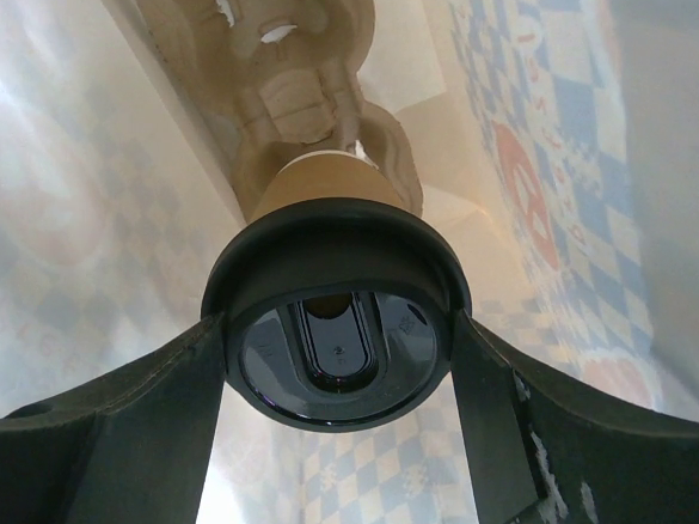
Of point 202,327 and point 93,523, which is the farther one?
point 202,327

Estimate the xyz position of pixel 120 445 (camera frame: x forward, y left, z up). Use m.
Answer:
(0.076, 0.038, -0.030)

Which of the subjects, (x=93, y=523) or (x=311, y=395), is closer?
(x=93, y=523)

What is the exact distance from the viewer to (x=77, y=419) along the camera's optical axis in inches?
2.58

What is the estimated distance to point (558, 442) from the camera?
0.073 m

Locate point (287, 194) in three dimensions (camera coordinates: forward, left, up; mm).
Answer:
(166, 22, 24)

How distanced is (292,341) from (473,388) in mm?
53

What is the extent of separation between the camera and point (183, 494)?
0.105m

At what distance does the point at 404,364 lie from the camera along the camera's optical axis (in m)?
0.144

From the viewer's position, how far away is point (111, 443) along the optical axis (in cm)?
7.3

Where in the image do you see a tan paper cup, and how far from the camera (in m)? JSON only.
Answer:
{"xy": [322, 186], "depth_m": 0.161}

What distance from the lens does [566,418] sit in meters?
0.071

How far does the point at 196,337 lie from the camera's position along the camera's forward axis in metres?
0.118

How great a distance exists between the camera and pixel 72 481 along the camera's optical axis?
0.205 ft

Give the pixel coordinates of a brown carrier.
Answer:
(290, 54)

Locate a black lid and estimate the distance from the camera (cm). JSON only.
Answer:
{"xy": [335, 342], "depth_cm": 14.2}

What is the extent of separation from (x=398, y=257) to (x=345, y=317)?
23mm

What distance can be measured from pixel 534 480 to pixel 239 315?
0.271 ft

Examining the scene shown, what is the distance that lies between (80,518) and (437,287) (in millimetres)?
100

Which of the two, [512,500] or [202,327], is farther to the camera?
[202,327]
